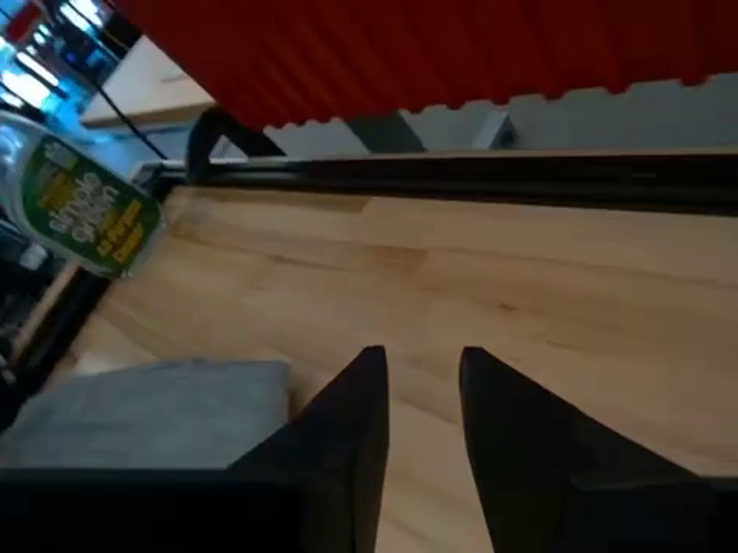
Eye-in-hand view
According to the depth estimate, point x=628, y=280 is 234 mm from the camera.
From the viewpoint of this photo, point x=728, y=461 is 178 mm away.
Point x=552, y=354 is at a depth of 237 mm.
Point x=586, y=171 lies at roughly 272 mm from the camera.
